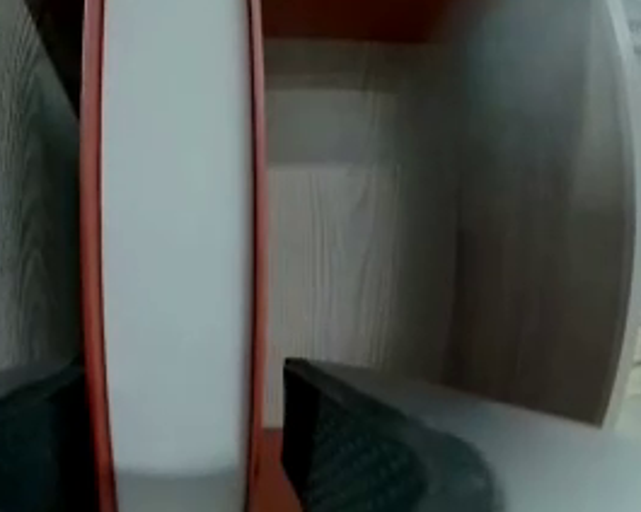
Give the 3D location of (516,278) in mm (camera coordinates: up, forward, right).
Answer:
(-15, 210, 108)

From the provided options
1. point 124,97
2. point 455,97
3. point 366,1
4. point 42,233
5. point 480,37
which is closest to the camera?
point 124,97

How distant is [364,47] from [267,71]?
0.068 meters

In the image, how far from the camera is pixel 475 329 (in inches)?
9.66

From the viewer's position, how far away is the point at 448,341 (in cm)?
27.0

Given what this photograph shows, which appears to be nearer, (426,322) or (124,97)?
(124,97)

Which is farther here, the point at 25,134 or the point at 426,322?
the point at 426,322

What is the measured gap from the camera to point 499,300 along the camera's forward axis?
22.4 centimetres

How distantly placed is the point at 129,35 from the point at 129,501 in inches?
5.16

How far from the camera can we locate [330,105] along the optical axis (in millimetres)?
227

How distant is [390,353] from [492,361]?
0.214 feet

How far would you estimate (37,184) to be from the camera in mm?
126

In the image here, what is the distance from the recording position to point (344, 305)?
25.0cm

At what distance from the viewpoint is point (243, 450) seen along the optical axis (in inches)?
3.76

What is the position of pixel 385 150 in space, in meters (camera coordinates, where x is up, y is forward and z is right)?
(0.066, 0.240, 0.044)

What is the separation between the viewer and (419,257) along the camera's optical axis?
256 millimetres

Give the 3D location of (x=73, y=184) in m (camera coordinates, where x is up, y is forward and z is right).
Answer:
(0.036, 0.167, -0.134)

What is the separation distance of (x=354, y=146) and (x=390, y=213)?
49 millimetres

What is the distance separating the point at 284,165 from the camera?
22.6cm

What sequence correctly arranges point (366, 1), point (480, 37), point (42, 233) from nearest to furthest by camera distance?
point (42, 233), point (366, 1), point (480, 37)

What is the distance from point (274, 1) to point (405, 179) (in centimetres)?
13.8

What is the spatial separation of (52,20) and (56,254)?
0.121 m

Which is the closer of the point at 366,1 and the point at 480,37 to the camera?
the point at 366,1
